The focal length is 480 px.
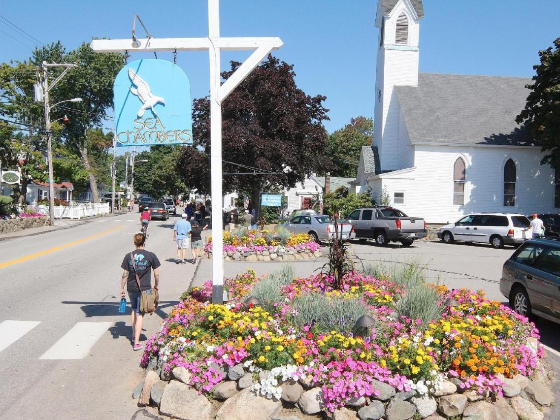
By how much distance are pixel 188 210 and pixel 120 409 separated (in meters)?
31.4

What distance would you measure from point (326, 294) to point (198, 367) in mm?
2551

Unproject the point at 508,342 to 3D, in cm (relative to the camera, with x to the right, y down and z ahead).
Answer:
(279, 162, 595)

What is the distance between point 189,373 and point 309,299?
2023 mm

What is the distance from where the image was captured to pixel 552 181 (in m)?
31.9

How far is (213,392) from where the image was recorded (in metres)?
5.23

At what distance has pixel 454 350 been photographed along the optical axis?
5.48m

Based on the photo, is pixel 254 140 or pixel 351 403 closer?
pixel 351 403

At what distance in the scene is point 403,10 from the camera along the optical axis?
3678 centimetres

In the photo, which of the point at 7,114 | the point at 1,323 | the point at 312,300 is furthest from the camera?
the point at 7,114

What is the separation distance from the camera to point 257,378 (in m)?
5.18

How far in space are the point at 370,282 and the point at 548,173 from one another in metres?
28.6

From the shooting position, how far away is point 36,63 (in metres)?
59.9

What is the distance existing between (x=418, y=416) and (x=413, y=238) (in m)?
18.9

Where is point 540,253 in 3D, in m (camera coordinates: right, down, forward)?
(4.59, 0.77, 8.63)

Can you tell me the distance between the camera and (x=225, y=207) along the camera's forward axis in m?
56.3

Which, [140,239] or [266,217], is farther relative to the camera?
[266,217]

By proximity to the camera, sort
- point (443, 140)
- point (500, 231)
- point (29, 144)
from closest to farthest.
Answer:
point (500, 231), point (443, 140), point (29, 144)

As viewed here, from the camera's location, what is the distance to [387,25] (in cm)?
3676

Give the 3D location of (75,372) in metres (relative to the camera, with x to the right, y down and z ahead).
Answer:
(-2.70, 2.14, 6.35)

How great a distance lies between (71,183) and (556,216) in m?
52.7

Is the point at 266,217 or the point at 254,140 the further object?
the point at 266,217

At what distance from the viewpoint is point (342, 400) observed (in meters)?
4.85
